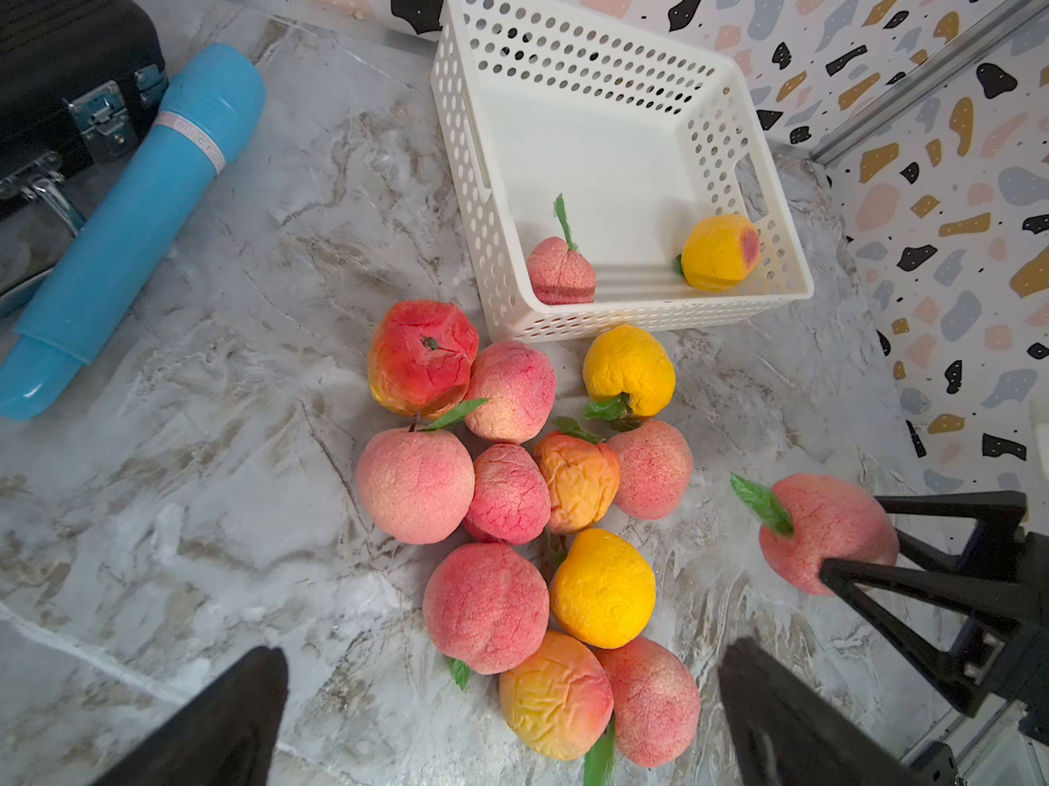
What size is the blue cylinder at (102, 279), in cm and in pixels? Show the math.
Physical size ≈ 22.9 cm
Opposite edges: (14, 418), (244, 57)
Size in the image = √((244 − 14)² + (418 − 57)²) = 428 px
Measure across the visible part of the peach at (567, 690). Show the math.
Physical size ≈ 6.1 cm
Opposite edges: (519, 736), (598, 662)
Size in the image = √((598 − 519)² + (736 − 662)²) = 108 px
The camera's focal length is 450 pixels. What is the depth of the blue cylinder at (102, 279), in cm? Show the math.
Distance from the camera = focal length × physical size ÷ size in the image = 450 × 22.9 ÷ 428 = 24.1 cm
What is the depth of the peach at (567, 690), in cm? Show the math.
Distance from the camera = focal length × physical size ÷ size in the image = 450 × 6.1 ÷ 108 = 25.4 cm
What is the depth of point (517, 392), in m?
0.287
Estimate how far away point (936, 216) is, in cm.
62.1
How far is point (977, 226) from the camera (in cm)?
58.8
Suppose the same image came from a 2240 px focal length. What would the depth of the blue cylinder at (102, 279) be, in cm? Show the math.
Distance from the camera = focal length × physical size ÷ size in the image = 2240 × 22.9 ÷ 428 = 119.9 cm
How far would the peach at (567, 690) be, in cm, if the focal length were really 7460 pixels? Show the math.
Distance from the camera = focal length × physical size ÷ size in the image = 7460 × 6.1 ÷ 108 = 421.4 cm
